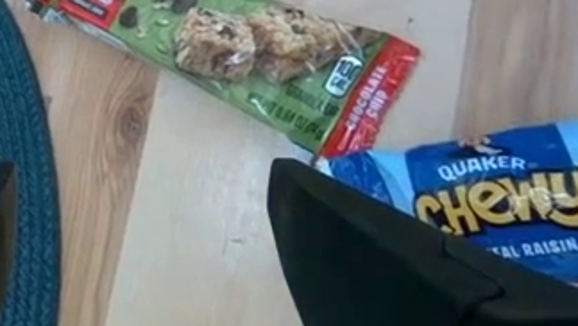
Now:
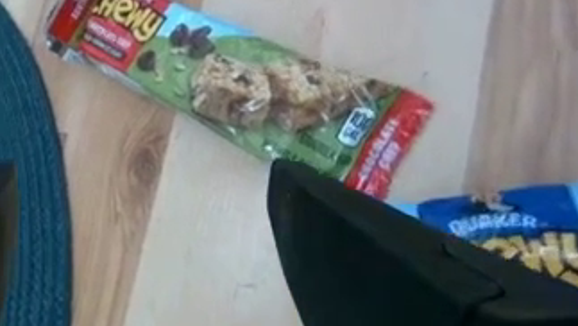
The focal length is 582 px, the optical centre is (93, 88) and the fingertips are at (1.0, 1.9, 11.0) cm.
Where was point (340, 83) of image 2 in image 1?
[326, 31]
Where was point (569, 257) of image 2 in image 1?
[558, 196]
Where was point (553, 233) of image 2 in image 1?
[542, 174]
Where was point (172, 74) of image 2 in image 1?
[155, 29]
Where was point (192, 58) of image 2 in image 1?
[175, 12]
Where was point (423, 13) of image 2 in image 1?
out of view
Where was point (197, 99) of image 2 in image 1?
[181, 54]
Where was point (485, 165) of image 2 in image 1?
[474, 109]
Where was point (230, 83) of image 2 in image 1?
[214, 36]
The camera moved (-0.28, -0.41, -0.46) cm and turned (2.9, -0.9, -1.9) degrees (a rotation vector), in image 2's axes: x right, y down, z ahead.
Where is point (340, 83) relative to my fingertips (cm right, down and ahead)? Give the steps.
In image 1: (326, 31)
Lens distortion: small
Corrected for the turn = (326, 31) rotated by (-2.9, 0.9, 1.9) degrees = (337, 68)
Disparity in y = 68 - 83 = -15 px
Pixels from centre = 68 - 88 = -20 px
Depth = (focal length * move down - pixels from centre * move ahead) / disparity = (582 * (-0.41) - (-20) * (-0.46)) / (-15) = (-238.62 - 9.2) / (-15) = -247.82 / (-15) = 16.5 cm
Right of the camera = (x - centre x) * depth / focal length = (340 - 93) * 16.5 / 582 = 7.0 cm
Down from the camera = (y - centre y) * depth / focal length = (83 - 88) * 16.5 / 582 = -0.1 cm
From the fingertips = (right, down, depth) - fingertips = (7.0, -0.1, 16.5) - (1.0, 1.9, 11.0) = (6.0, -2.0, 5.5) cm
Between the fingers? no
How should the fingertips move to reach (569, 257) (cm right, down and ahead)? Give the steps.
In image 1: (558, 196)
Lens distortion: small
Corrected for the turn = (558, 196) rotated by (-2.9, 0.9, 1.9) degrees = (574, 244)
Disparity in y = 244 - 257 = -13 px
Pixels from centre = 244 - 88 = 156 px
Depth = (focal length * move down - pixels from centre * move ahead) / disparity = (582 * (-0.41) - 156 * (-0.46)) / (-13) = (-238.62 - (-71.76)) / (-13) = -166.86 / (-13) = 12.8 cm
Right of the camera ~ 10.6 cm
Down from the camera ~ 3.8 cm
From the fingertips = (right, down, depth) - fingertips = (10.6, 3.8, 12.8) - (1.0, 1.9, 11.0) = (9.6, 1.9, 1.8) cm
Between the fingers? no
